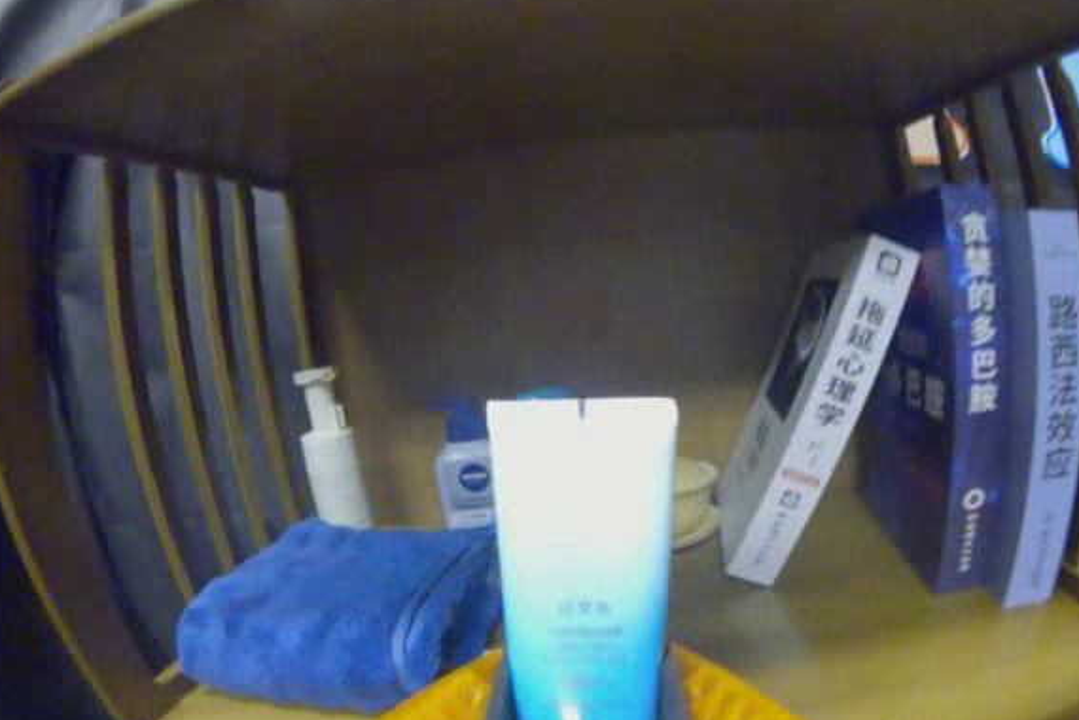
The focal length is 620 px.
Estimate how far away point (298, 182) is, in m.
0.457
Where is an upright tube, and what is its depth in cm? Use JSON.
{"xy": [582, 603], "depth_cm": 11.5}
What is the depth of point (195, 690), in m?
0.274
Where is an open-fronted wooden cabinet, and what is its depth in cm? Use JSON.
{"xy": [578, 18], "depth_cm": 23.5}
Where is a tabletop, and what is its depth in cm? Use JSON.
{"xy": [881, 662], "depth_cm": 27.0}
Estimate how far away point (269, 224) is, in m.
0.450
